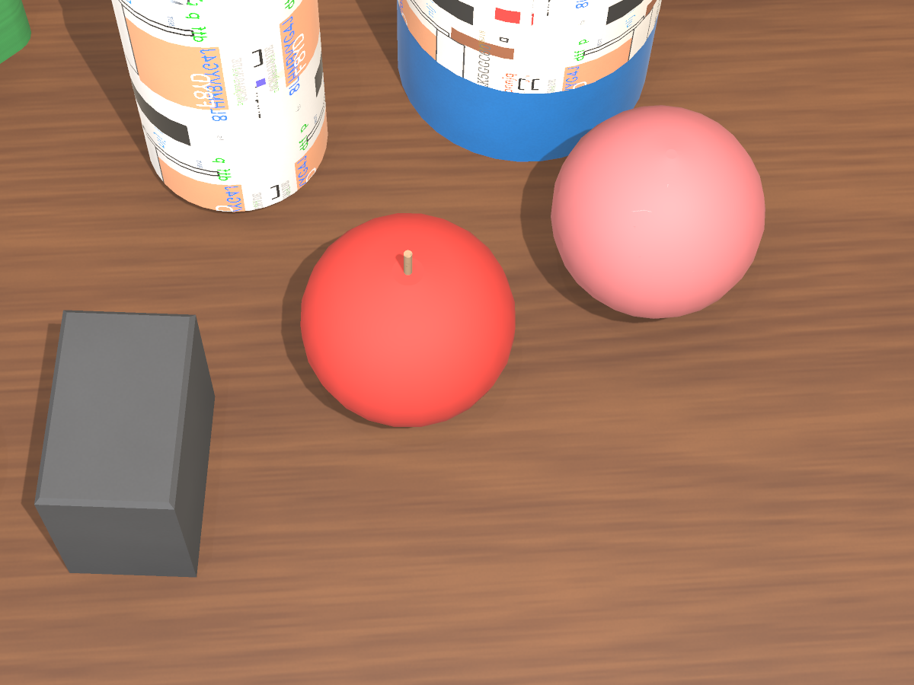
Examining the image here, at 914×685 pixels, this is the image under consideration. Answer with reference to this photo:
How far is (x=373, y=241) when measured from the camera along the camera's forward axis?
1.685 feet

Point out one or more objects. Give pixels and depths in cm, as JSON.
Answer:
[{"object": "ball", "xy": [658, 211], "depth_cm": 51.5}]

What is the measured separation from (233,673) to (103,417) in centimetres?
8.7

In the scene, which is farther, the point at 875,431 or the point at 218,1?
the point at 875,431

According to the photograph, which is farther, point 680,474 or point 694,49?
point 694,49

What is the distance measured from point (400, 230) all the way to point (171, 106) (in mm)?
81

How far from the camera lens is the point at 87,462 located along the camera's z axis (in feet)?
1.572

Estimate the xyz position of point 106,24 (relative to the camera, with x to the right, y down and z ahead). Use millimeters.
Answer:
(-124, -112, 618)

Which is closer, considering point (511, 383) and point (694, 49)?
point (511, 383)

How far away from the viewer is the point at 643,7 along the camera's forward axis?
54.7 centimetres

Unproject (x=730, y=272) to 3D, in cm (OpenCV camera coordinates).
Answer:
(8.3, -2.1, 53.0)

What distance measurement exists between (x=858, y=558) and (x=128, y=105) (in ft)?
0.940

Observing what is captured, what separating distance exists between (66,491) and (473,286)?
0.129 meters

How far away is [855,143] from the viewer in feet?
1.976

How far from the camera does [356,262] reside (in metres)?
0.511

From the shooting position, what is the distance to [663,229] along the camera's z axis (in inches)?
20.32

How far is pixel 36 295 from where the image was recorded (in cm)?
56.8

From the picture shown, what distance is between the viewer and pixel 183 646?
20.30 inches
